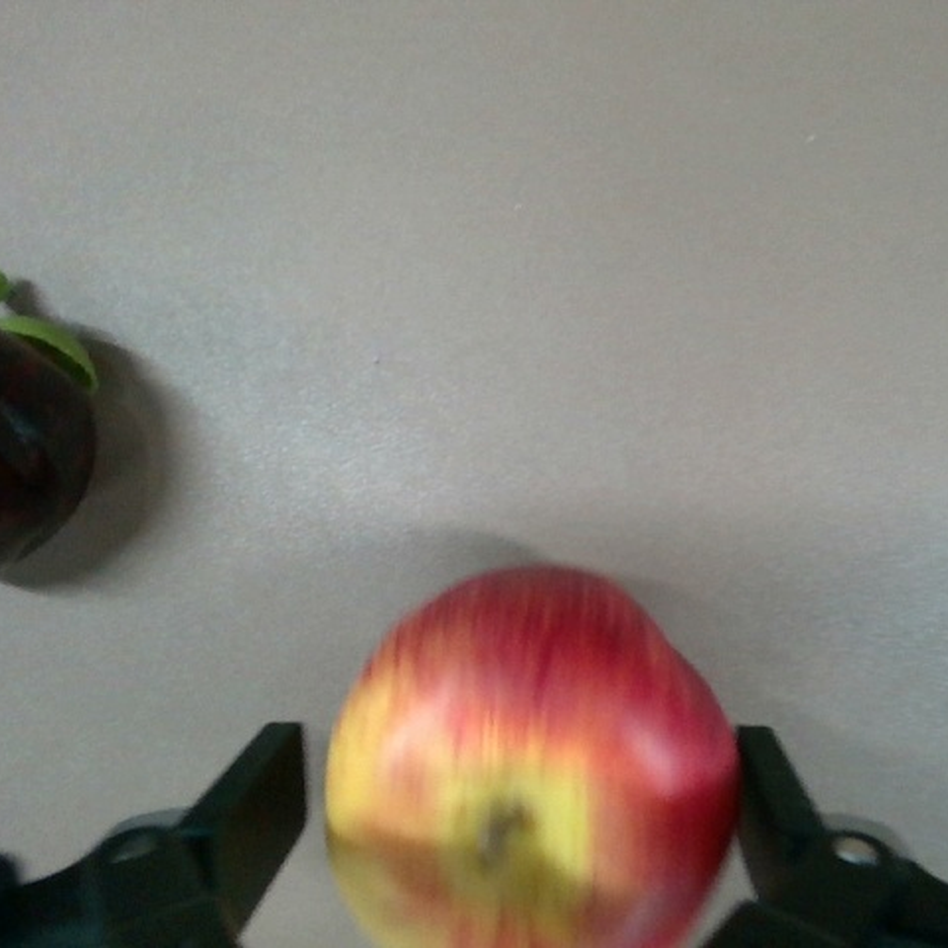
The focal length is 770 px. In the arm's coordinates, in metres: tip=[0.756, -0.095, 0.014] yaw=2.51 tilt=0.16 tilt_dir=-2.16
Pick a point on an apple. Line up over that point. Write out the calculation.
Apple: at (532, 781)
Where the gripper would land: (519, 771)
Offset right in the image ≈ 0.006 m
Offset up in the image ≈ 0.016 m
Image right, in the arm's axes = (cos(yaw), sin(yaw)) = (cos(2.51), sin(2.51)) = (-0.807, 0.590)
Image up, in the arm's axes = (-sin(yaw), cos(yaw)) = (-0.590, -0.807)
Move = offset right × image right + offset up × image up = 0.006 × (-0.807, 0.590) + 0.016 × (-0.590, -0.807) = (-0.014, -0.009) m
Goal = tip + move = (0.756, -0.095) + (-0.014, -0.009) = (0.742, -0.104) m
Length of the move = √((-0.014)² + (-0.009)²) = 0.017 m
Lined up already (within 0.02 m)? 0.017 < 0.02, so yes
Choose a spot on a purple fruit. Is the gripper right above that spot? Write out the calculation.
Purple fruit: at (10, 403)
Where the gripper would land: (519, 771)
Offset right in the image ≈ -0.094 m
Offset up in the image ≈ 0.078 m
Image right, in the arm's axes = (cos(yaw), sin(yaw)) = (cos(2.51), sin(2.51)) = (-0.807, 0.590)
Image up, in the arm's axes = (-sin(yaw), cos(yaw)) = (-0.590, -0.807)
Move = offset right × image right + offset up × image up = -0.094 × (-0.807, 0.590) + 0.078 × (-0.590, -0.807) = (0.030, -0.118) m
Goal = tip + move = (0.756, -0.095) + (0.030, -0.118) = (0.786, -0.213) m
Length of the move = √(0.030² + (-0.118)²) = 0.122 m
Lined up (within 0.02 m)? 0.122 ≥ 0.02, so no
